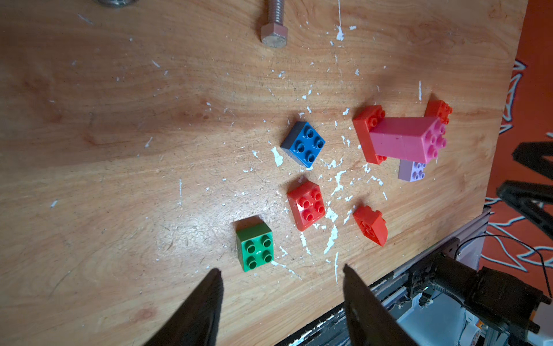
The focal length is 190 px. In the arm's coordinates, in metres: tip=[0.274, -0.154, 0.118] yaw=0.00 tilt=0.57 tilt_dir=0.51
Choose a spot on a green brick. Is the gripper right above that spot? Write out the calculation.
Green brick: at (254, 238)
Where the gripper would land: (226, 205)
Offset right in the image ≈ 0.020 m
Offset up in the image ≈ -0.028 m
Image right, in the arm's axes = (cos(yaw), sin(yaw)) = (cos(0.00), sin(0.00)) = (1.000, 0.000)
Image up, in the arm's axes = (-sin(yaw), cos(yaw)) = (0.000, 1.000)
Move = offset right × image right + offset up × image up = 0.020 × (1.000, 0.000) + (-0.028) × (0.000, 1.000) = (0.020, -0.028) m
Target = tip + move = (0.274, -0.154) + (0.020, -0.028) = (0.294, -0.182) m
Distance to move = √(0.020² + (-0.028)²) = 0.034 m
Lined up (within 0.02 m)? 0.034 ≥ 0.02, so no
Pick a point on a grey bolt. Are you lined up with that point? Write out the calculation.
Grey bolt: at (273, 30)
Where the gripper would land: (226, 205)
Offset right in the image ≈ 0.039 m
Offset up in the image ≈ 0.137 m
Image right, in the arm's axes = (cos(yaw), sin(yaw)) = (cos(0.00), sin(0.00)) = (1.000, 0.000)
Image up, in the arm's axes = (-sin(yaw), cos(yaw)) = (0.000, 1.000)
Move = offset right × image right + offset up × image up = 0.039 × (1.000, 0.000) + 0.137 × (0.000, 1.000) = (0.039, 0.137) m
Target = tip + move = (0.274, -0.154) + (0.039, 0.137) = (0.313, -0.017) m
Distance to move = √(0.039² + 0.137²) = 0.142 m
Lined up (within 0.02 m)? 0.142 ≥ 0.02, so no
